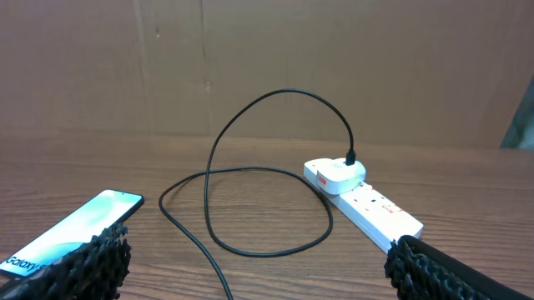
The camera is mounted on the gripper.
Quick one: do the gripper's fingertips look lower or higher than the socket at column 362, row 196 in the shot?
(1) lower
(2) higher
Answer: (1) lower
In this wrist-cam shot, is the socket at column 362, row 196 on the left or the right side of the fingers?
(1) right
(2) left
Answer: (1) right
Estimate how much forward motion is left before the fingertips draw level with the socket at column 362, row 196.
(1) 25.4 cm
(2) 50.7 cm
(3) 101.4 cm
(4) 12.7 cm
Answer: (1) 25.4 cm
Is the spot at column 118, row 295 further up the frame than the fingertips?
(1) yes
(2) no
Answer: (2) no
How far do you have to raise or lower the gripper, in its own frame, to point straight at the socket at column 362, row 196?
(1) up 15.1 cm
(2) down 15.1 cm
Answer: (2) down 15.1 cm
